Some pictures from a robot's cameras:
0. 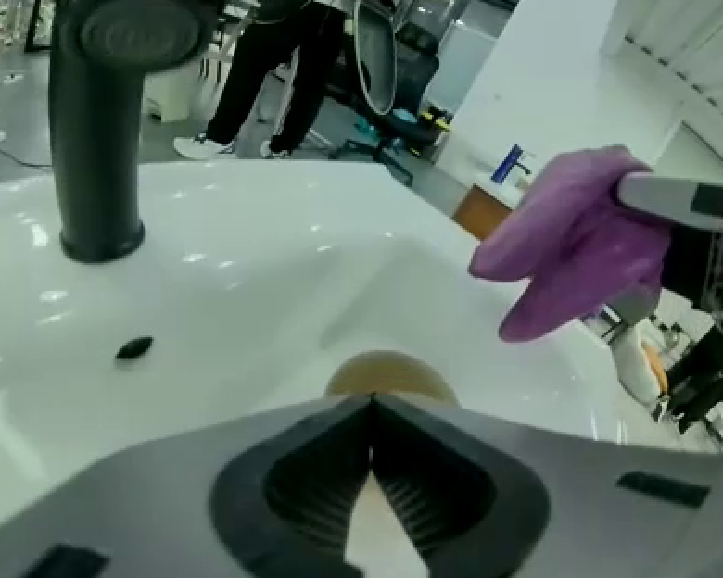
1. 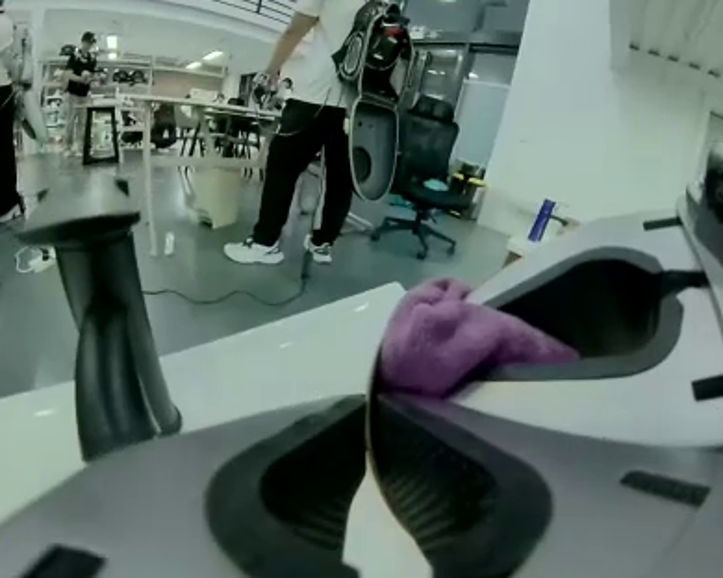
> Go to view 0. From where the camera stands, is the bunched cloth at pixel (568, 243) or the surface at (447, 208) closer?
the bunched cloth at pixel (568, 243)
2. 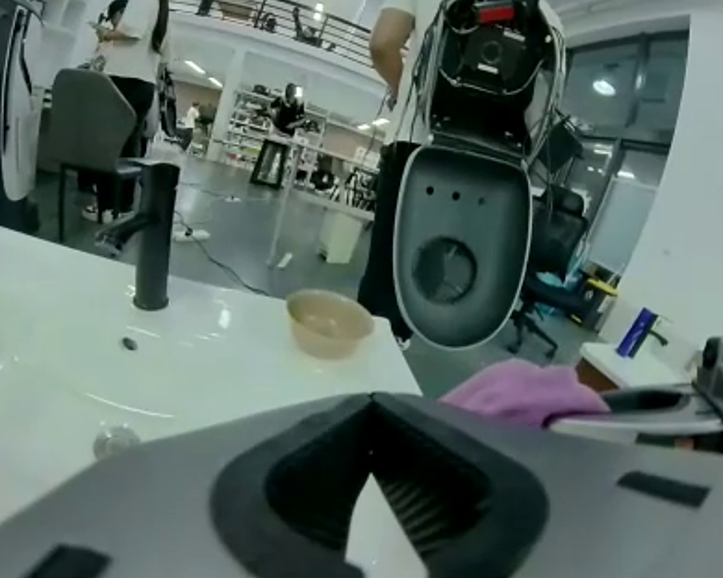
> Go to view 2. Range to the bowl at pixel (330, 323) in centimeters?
39 cm
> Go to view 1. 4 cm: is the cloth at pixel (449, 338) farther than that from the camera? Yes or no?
yes
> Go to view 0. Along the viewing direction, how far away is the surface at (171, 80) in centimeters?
99 cm
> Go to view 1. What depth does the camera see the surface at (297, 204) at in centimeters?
205 cm
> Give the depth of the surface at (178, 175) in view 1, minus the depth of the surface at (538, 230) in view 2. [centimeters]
65 cm
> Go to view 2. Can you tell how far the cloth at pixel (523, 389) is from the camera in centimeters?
16 cm
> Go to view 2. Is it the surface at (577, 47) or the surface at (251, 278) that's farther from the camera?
the surface at (577, 47)
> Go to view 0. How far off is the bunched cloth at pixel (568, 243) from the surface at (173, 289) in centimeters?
24 cm
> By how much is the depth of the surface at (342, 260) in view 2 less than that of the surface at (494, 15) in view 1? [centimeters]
56 cm
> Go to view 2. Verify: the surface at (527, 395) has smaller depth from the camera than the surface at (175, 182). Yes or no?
yes
